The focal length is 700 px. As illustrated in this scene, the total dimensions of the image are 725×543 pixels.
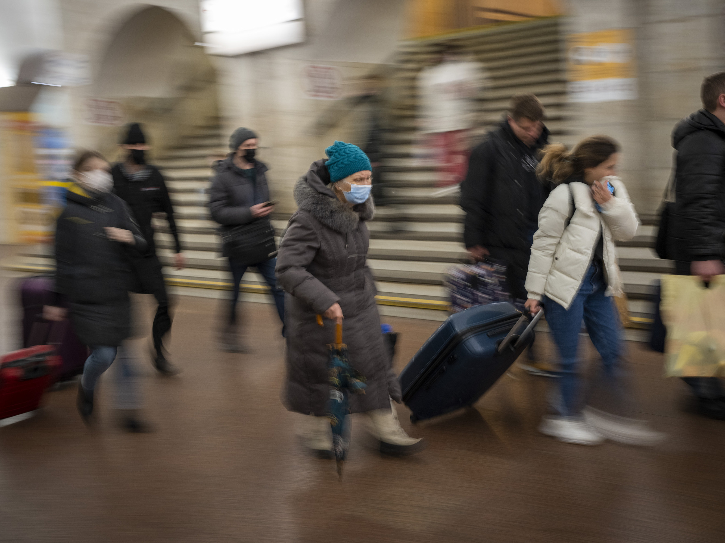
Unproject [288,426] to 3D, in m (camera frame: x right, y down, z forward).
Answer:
(-0.46, 0.97, 4.39)

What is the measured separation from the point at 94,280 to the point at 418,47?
32.6 ft

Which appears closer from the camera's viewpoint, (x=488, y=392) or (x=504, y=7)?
(x=488, y=392)

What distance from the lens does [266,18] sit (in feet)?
36.1

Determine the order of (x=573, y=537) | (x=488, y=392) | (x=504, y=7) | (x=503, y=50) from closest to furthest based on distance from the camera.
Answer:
(x=573, y=537), (x=488, y=392), (x=503, y=50), (x=504, y=7)

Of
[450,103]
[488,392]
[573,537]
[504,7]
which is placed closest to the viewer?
[573,537]

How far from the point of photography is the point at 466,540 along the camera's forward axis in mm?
2975

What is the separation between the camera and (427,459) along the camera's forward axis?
3.78 metres

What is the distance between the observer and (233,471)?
379 cm

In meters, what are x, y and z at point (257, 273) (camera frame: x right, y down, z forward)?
(-1.06, 0.02, 7.11)

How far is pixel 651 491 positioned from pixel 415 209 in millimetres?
6590

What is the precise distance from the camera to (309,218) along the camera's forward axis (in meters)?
3.43

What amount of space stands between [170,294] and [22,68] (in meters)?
12.5

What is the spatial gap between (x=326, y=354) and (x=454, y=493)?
92 cm

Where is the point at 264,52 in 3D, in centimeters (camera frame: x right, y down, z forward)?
(-157, -351, 1127)

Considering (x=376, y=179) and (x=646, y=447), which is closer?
(x=646, y=447)

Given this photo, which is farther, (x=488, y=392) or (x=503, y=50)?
(x=503, y=50)

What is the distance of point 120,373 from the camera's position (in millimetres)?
4371

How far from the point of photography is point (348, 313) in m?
3.55

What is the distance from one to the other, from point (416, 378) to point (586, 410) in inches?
41.4

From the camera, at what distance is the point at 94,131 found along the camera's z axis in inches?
584

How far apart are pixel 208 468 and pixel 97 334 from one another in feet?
3.42

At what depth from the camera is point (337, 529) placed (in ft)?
10.3
